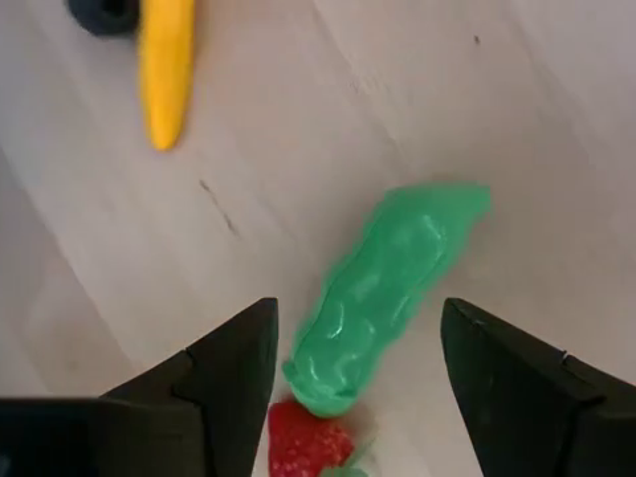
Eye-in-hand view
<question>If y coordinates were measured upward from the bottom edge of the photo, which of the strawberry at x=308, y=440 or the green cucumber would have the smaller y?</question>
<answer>the strawberry</answer>
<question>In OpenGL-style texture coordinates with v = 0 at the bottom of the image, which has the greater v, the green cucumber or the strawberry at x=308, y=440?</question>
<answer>the green cucumber</answer>
